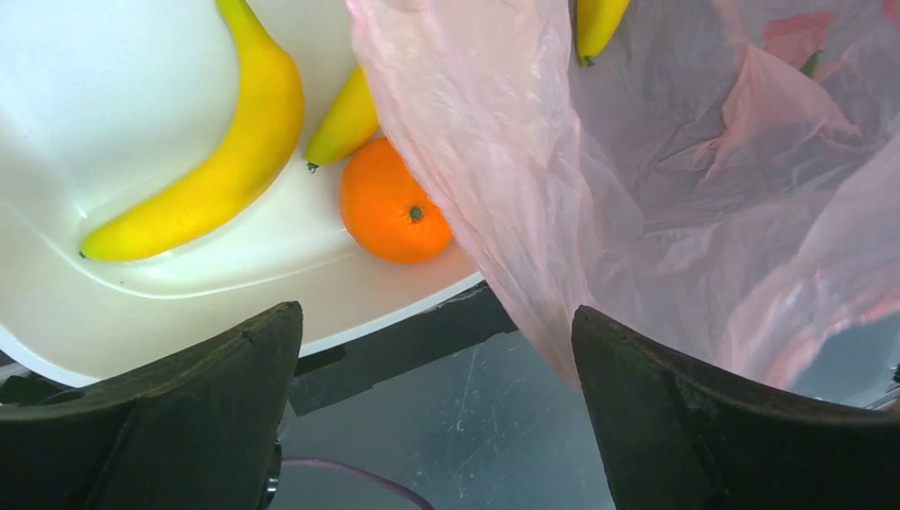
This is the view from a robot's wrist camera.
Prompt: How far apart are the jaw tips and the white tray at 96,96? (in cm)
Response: ~22.1 cm

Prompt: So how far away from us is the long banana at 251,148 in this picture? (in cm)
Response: ~24.2 cm

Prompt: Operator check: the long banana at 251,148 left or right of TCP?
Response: left

